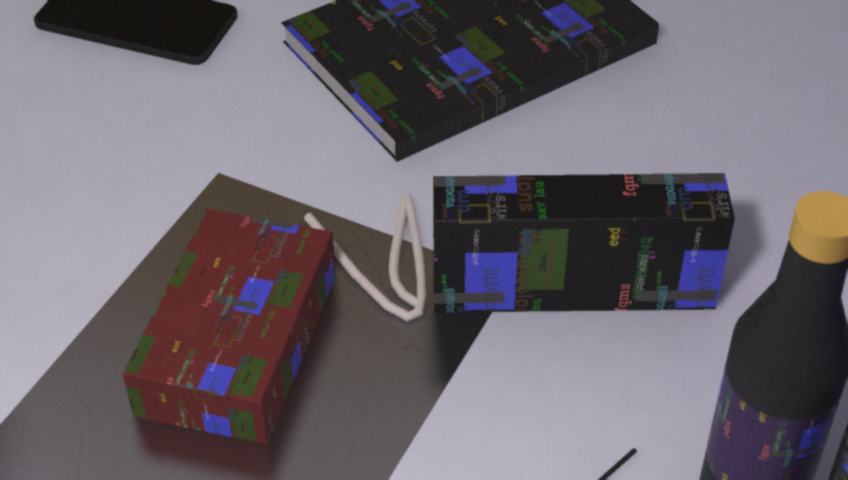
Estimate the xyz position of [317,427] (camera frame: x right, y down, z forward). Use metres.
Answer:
(-0.064, 0.112, 0.863)

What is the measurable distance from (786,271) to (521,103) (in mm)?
410

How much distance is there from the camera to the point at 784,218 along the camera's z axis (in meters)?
0.98

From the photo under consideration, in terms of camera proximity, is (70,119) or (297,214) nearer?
(297,214)

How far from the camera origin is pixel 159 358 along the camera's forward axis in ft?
2.78

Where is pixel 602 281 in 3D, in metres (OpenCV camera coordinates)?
(0.111, 0.026, 0.903)

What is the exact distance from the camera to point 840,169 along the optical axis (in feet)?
3.32

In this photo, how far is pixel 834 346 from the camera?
69.9cm

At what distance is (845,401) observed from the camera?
874 mm

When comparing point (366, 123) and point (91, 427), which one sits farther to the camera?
point (366, 123)

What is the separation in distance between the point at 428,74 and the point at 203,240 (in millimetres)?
237

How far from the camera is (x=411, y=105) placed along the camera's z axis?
1.03 metres

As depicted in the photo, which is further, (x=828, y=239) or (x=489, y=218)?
(x=489, y=218)

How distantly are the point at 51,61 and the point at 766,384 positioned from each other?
632mm

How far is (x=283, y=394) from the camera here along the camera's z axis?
0.87m

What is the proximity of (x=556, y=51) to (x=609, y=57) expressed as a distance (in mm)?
43

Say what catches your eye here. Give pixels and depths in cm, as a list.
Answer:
- book (457,58): 107.0 cm

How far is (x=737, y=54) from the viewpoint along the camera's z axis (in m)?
1.10
